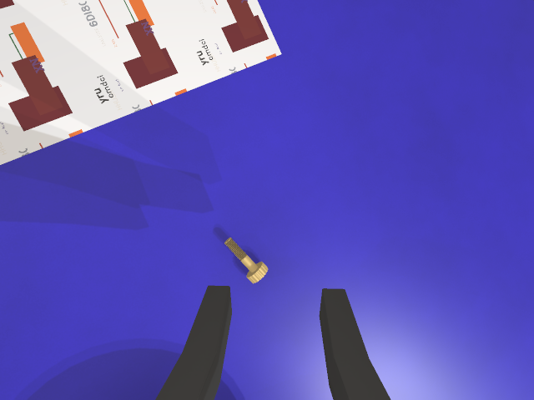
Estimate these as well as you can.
The distance separating pixel (376,344) from the fingertips is 10.9 cm.
The approach-axis offset between the TCP and the bolt at (248,262) is 4.1 cm.
For a straight-on approach to pixel (351,142), shift the end effector 4.6 cm right and 3.5 cm up.
The approach-axis offset between the TCP and pixel (351,142) is 9.8 cm.
For the jaws to reach pixel (494,374), they need to travel 15.5 cm right, 11.7 cm down and 4.9 cm forward.
